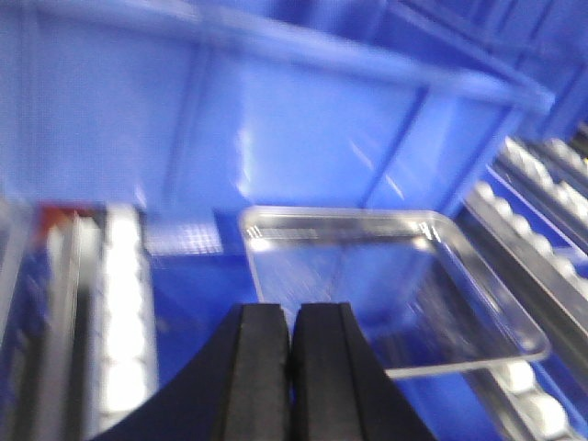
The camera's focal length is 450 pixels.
What depth does the camera see pixel (306, 132) at?
14.8 inches.
Distance from camera to the tray at (335, 213): does it exceed 10 inches? Return a boolean.
True
Find any bin and give the pixel.
(231, 119)
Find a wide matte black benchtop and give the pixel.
Wide matte black benchtop not found.
